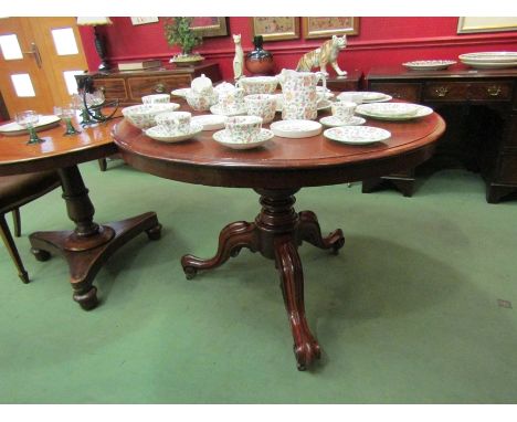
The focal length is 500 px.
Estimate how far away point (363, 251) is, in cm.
211.3
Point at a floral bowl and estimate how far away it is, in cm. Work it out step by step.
Position in the image: (147, 113)
Edges: (125, 117), (179, 106)
Size in the image = sqrt((179 - 125)^2 + (117 - 106)^2) = 55 px
Real size ≈ 16.9 cm
Depth = focal length * real size / size in the image = 500 * 16.9 / 55 = 153.6 cm
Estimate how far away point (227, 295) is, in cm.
188.8
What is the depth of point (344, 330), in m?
1.677
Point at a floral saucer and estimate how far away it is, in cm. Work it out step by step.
Position in the image: (357, 135)
Edges: (324, 134), (390, 135)
Size in the image = sqrt((390 - 324)^2 + (135 - 134)^2) = 66 px
Real size ≈ 17.4 cm
Depth = focal length * real size / size in the image = 500 * 17.4 / 66 = 131.8 cm
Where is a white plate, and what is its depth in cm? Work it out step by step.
Position in the image: (390, 112)
Edges: (356, 111), (432, 112)
Size in the image = sqrt((432 - 356)^2 + (112 - 111)^2) = 76 px
Real size ≈ 23.1 cm
Depth = focal length * real size / size in the image = 500 * 23.1 / 76 = 152.0 cm
